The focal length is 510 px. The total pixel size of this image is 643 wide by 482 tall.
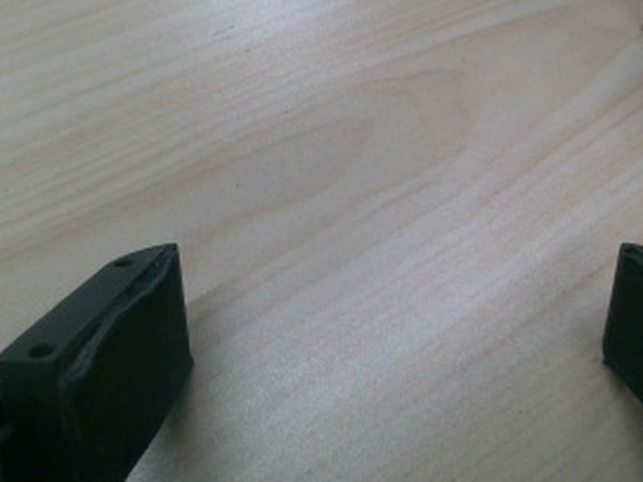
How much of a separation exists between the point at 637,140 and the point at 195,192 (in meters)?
0.110

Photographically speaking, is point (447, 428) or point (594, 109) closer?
point (447, 428)

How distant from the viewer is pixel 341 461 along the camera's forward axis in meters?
0.094

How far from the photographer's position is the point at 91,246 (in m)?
0.118

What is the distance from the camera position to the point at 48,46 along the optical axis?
14.9 centimetres

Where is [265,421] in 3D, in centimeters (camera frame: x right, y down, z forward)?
(-1.0, 3.4, 9.8)

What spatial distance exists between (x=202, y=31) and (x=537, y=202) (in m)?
0.104

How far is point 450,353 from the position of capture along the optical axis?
10.2 centimetres

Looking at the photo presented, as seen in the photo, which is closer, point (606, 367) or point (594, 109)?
point (606, 367)

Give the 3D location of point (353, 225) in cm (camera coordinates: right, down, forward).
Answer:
(0.7, -0.3, 11.7)

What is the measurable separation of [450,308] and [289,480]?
46mm

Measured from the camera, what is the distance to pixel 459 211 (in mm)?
117

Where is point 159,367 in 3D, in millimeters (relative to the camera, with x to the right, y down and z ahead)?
(-25, 20, 81)

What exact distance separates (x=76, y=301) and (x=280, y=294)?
45 millimetres

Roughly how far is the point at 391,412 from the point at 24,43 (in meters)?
0.143

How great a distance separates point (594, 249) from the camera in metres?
0.111

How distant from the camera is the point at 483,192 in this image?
119 millimetres

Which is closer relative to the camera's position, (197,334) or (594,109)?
(197,334)

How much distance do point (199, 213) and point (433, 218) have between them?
54 mm

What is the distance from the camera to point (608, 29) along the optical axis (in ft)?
0.471

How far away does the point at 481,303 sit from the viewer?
107 millimetres
